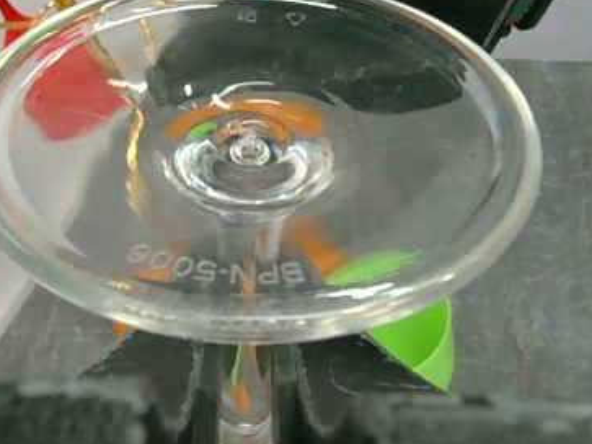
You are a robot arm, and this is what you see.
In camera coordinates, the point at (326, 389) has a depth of 0.075 m.
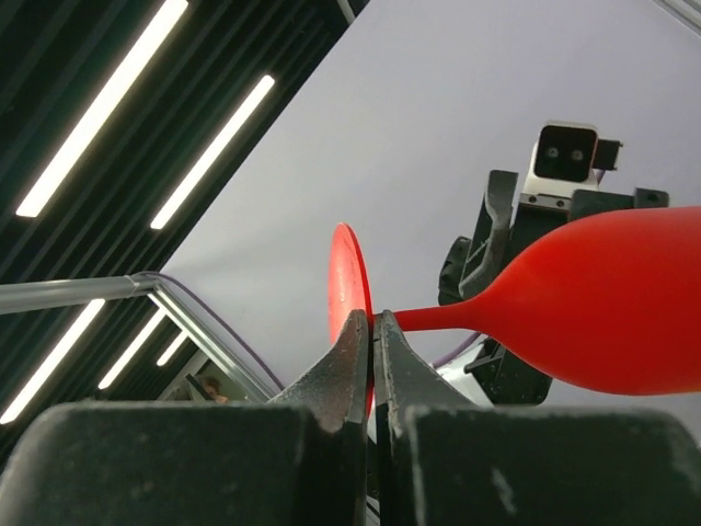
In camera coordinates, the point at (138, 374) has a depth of 4.414 m.
